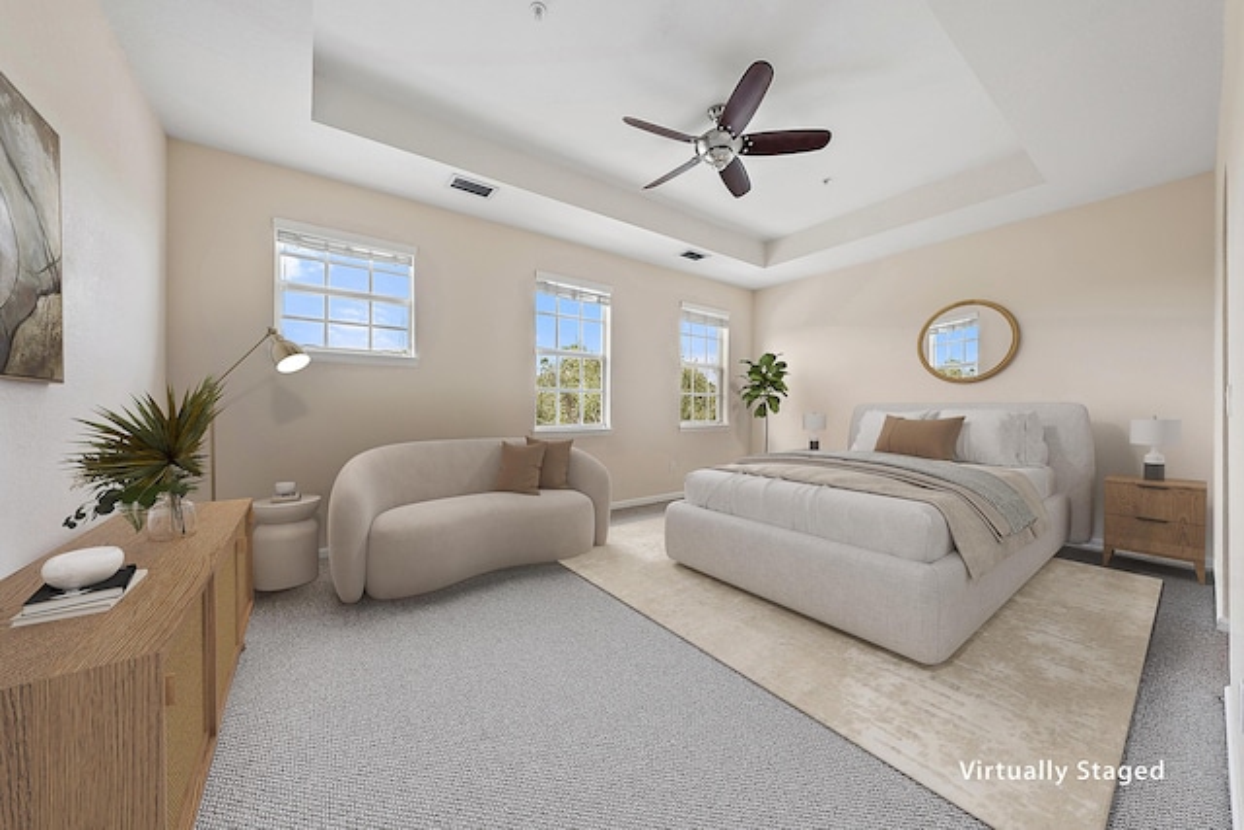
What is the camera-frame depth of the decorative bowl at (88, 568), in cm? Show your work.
Edges: (40, 575), (125, 555)
True size across the line of sight ≈ 20.8 cm
Apparent size = √((125 − 40)² + (575 − 555)²) = 87 px
Focal length ≈ 460 px
Depth = focal length × true size / apparent size = 460 × 20.8 / 87 = 110.0 cm
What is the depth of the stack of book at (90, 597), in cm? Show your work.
Edges: (17, 611), (140, 583)
True size across the line of sight ≈ 28.8 cm
Apparent size = √((140 − 17)² + (611 − 583)²) = 126 px
Depth = focal length × true size / apparent size = 460 × 28.8 / 126 = 105.1 cm
